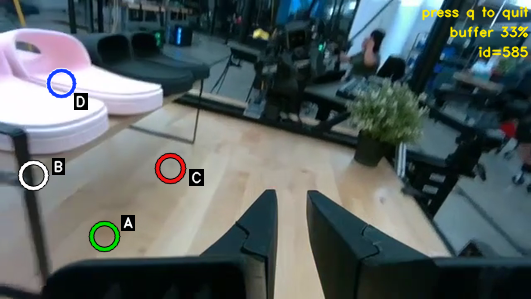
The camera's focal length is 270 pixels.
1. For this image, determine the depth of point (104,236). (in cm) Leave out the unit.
33.6
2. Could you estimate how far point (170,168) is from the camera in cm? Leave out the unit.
49.9
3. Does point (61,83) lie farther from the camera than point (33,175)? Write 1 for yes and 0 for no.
1
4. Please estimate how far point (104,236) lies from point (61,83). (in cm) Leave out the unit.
18.7
